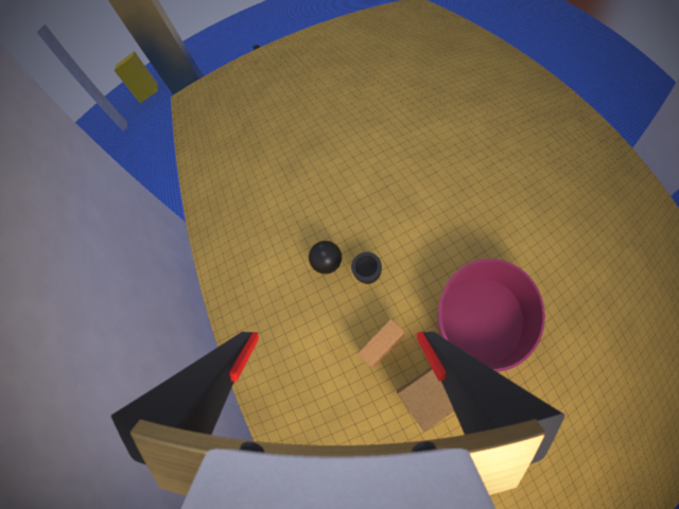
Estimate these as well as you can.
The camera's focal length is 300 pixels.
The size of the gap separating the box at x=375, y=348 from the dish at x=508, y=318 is 37 millimeters.
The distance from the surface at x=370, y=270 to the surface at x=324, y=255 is 65 millimeters.
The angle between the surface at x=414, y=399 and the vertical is 90°.
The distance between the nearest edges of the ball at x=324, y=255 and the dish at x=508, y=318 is 129 millimeters.
